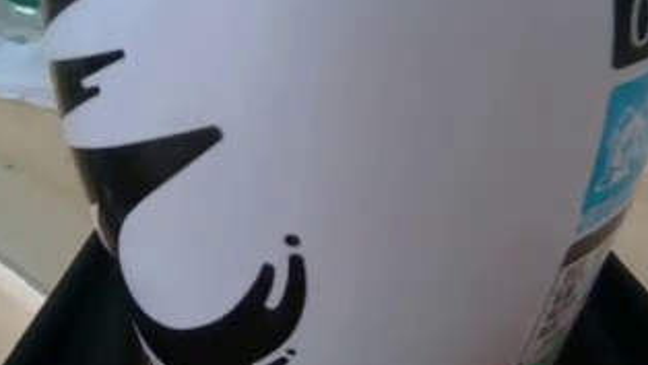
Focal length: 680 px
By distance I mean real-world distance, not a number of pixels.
The vector from the point at (219, 56) to the point at (343, 293) has a length of 2.7cm.
The vector from the point at (147, 215) to the point at (562, 93) has a length of 4.5cm.
The vector from the point at (298, 314) to the point at (603, 363) has a length of 4.1cm.
From the viewpoint of this photo, the point at (219, 56) is 6.4cm away.
From the viewpoint of this photo, the point at (562, 93) is 6.5cm away.
